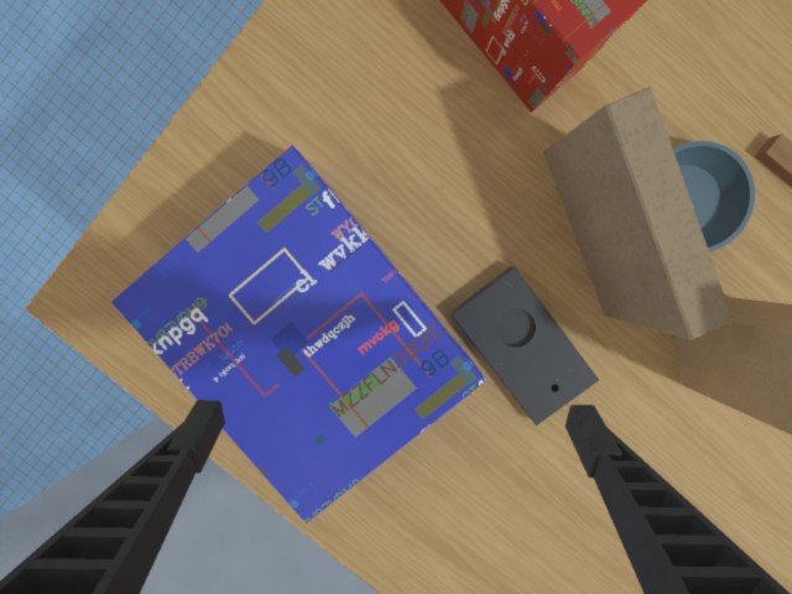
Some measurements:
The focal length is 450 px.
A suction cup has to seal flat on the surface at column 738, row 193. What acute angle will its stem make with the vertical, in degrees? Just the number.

59

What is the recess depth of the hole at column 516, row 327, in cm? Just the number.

0.3

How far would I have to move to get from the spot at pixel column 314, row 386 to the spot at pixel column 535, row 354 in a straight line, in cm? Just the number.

11.3

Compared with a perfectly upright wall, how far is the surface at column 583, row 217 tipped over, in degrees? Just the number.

0

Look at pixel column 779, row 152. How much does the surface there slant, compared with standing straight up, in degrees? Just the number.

89

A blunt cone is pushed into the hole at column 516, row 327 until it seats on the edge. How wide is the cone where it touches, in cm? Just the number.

2.0

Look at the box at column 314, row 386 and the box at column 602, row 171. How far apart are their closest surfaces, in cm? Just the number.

7.4

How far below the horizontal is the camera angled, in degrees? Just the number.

85

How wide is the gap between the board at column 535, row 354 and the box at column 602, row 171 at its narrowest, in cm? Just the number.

2.4

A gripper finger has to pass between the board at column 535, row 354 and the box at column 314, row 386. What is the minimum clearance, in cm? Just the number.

0.6

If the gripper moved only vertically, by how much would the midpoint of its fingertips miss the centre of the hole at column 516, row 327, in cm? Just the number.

6.2

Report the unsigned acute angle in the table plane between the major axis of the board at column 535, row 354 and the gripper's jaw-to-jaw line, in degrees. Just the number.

52

